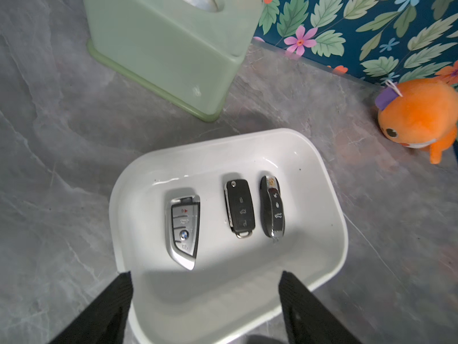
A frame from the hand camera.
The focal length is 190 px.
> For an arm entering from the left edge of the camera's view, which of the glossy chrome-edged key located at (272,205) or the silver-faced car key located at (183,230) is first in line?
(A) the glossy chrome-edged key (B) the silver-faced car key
B
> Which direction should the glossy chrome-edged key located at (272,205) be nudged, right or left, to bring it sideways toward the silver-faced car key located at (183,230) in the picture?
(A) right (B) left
B
